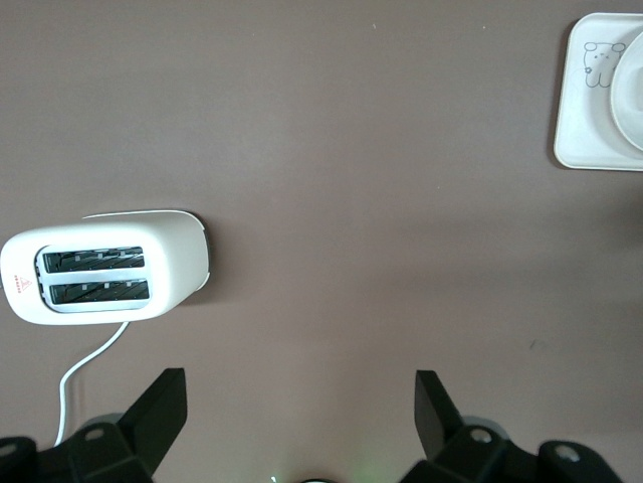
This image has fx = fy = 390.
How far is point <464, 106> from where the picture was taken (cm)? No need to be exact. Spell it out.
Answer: Fifty-nine centimetres
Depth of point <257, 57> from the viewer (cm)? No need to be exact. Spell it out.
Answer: Fifty-eight centimetres
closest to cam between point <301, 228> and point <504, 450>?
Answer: Point <504, 450>
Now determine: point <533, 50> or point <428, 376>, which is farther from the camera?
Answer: Point <533, 50>
